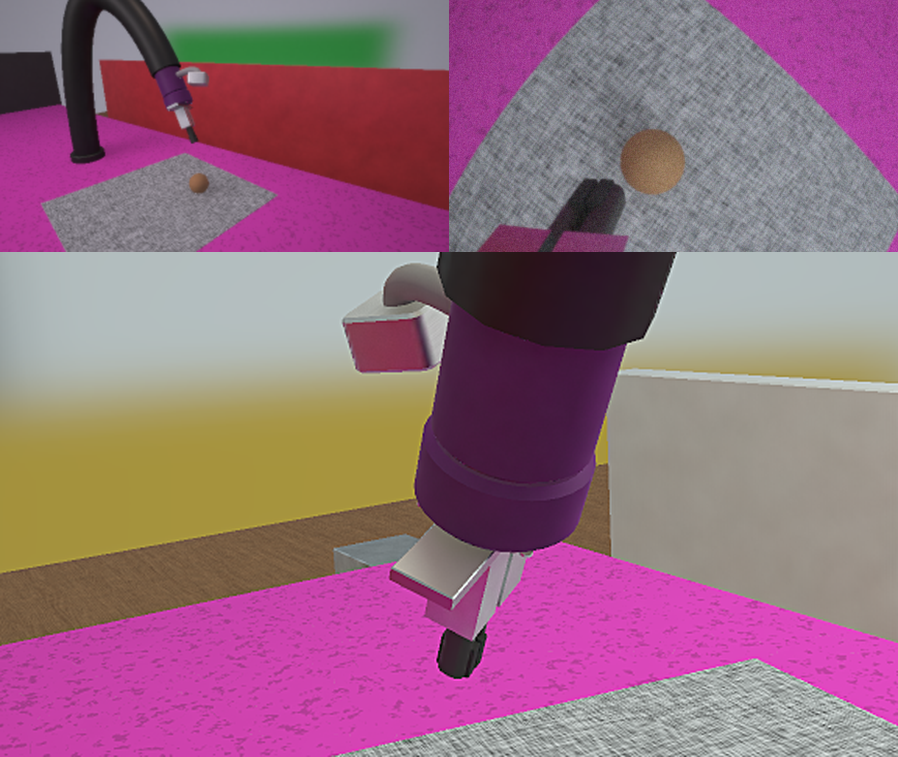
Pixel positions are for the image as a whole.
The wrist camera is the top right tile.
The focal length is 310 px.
By how much, and which way, is the ball off to the side of the gripper, in cm?
0.7 right

